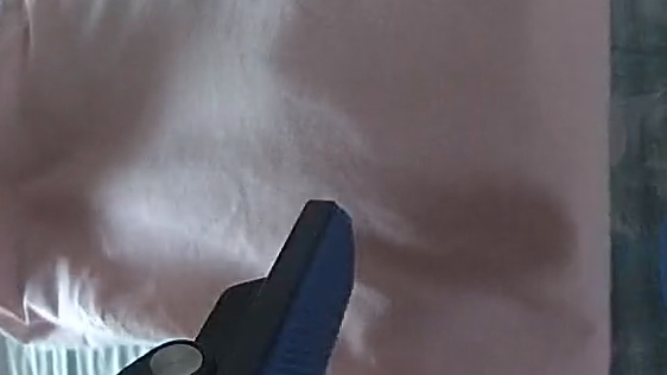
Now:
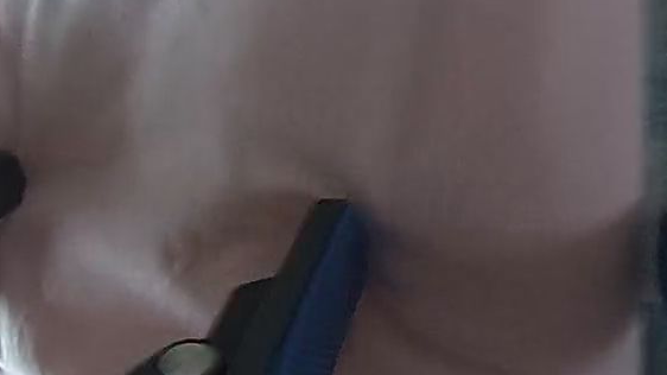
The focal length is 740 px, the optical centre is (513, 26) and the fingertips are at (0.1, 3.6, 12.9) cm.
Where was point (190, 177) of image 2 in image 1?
[234, 148]
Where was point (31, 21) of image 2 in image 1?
[96, 15]
